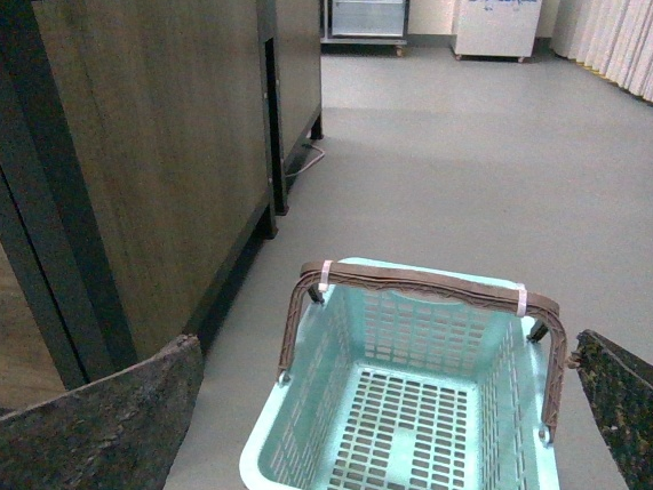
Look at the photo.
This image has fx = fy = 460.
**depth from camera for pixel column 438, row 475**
24.0 inches

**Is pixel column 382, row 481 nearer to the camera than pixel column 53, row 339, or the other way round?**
pixel column 53, row 339

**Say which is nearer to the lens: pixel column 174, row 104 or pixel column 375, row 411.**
pixel column 174, row 104

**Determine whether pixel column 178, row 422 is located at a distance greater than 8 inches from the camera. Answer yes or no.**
no

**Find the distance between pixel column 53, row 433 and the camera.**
2.5 inches

